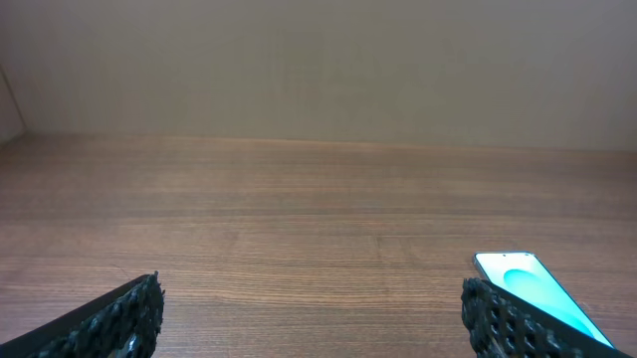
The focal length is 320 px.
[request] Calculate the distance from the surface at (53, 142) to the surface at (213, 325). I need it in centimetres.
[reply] 53.6 cm
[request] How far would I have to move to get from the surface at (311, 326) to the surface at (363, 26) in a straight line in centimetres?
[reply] 46.1 cm
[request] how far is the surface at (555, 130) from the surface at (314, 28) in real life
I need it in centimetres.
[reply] 50.5 cm
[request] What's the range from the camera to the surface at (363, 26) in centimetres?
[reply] 52.7 cm
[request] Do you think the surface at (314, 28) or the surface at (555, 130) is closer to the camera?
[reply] The surface at (314, 28)
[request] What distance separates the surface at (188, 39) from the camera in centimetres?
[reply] 53.5 cm
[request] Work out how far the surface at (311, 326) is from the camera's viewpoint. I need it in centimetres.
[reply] 27.9 cm
